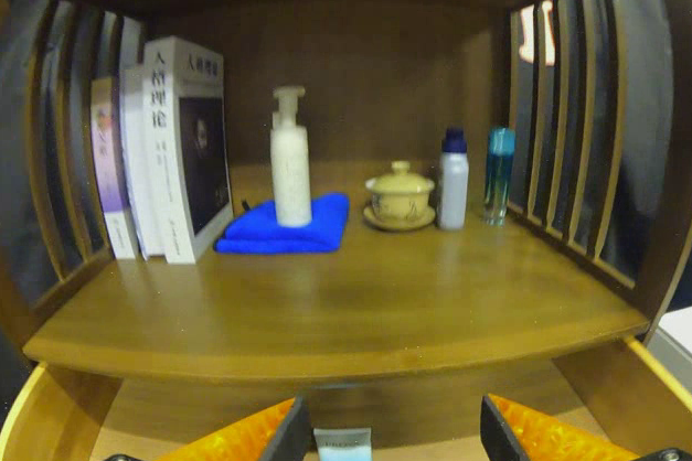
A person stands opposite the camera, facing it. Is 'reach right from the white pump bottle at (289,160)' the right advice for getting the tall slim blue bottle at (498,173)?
no

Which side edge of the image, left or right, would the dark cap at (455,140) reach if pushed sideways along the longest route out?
left

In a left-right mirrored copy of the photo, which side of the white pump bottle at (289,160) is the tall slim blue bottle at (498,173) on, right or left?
left

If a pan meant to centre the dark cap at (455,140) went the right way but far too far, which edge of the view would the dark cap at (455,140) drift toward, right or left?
left

